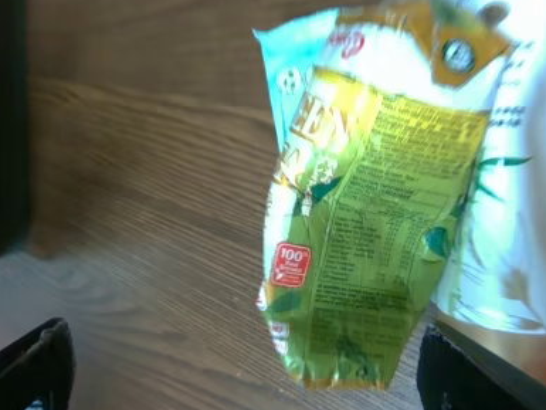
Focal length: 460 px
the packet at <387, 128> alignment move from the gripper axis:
right: 0.044 metres, up: 0.027 metres
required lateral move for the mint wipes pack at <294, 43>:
right
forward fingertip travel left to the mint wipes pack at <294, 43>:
0.150 metres
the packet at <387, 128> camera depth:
0.141 metres
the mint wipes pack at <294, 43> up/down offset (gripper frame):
up: 0.039 metres
